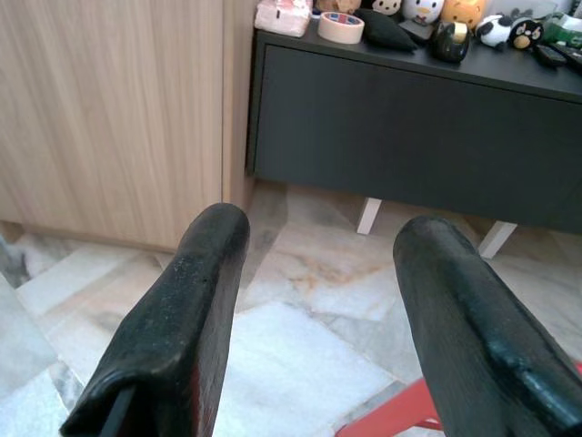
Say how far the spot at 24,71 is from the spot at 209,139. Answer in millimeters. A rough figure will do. 327
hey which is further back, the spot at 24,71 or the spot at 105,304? spot at 105,304
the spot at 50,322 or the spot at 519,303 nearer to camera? spot at 519,303
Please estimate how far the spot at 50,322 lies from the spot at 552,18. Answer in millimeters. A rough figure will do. 1469
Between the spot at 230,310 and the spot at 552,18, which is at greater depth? spot at 552,18
